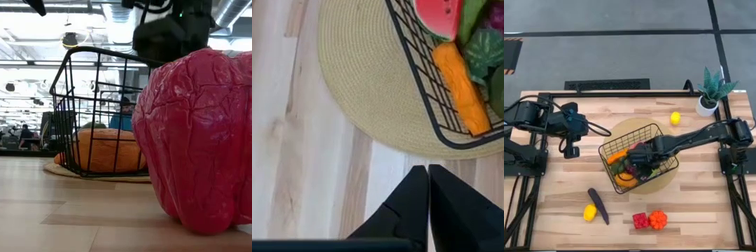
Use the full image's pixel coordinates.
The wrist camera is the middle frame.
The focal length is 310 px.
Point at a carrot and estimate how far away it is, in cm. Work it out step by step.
Pixel: (460, 89)
Edge pixels: (450, 93), (473, 83)
Apparent size = √((473 − 450)² + (93 − 83)²) = 25 px
Physical size ≈ 2.8 cm
Depth = focal length × physical size ÷ apparent size = 310 × 2.8 ÷ 25 = 34.7 cm
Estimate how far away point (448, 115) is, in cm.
38.5
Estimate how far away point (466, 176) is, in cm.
37.2
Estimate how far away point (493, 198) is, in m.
0.36
